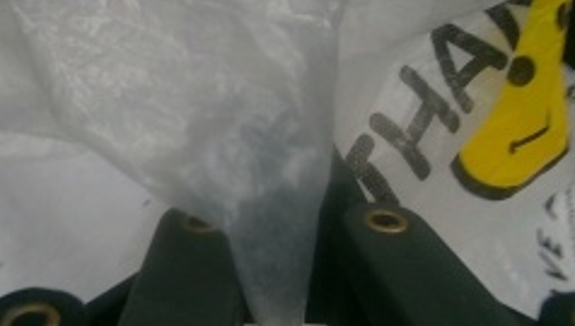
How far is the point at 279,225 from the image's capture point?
0.275 ft

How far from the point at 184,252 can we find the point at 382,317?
0.083 feet

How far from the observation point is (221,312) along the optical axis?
5.8 cm

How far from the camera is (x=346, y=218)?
0.076m

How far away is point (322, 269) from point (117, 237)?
0.509 feet

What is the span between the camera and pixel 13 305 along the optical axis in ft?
0.188

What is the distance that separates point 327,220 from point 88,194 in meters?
0.167

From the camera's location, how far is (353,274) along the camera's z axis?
70mm

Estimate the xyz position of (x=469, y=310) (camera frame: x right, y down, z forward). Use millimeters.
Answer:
(19, 16, 61)

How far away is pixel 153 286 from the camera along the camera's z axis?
61 millimetres

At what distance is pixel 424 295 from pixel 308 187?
0.030 meters

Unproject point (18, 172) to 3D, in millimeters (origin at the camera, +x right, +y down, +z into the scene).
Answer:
(-116, 5, 215)

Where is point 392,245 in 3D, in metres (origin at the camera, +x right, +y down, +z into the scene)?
(0.013, 0.010, 0.071)

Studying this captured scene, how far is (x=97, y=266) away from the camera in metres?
0.205

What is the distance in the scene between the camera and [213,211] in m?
0.085

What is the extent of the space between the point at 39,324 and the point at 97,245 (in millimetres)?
162

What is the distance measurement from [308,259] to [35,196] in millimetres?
169

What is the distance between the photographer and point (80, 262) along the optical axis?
0.666 ft
